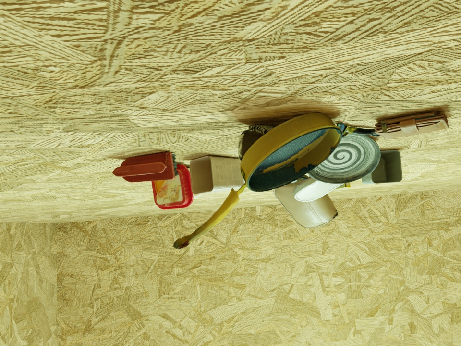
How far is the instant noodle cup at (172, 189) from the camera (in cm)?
121.7
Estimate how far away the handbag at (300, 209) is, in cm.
132.8
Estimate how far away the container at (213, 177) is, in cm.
113.5
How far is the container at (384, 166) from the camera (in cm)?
125.6
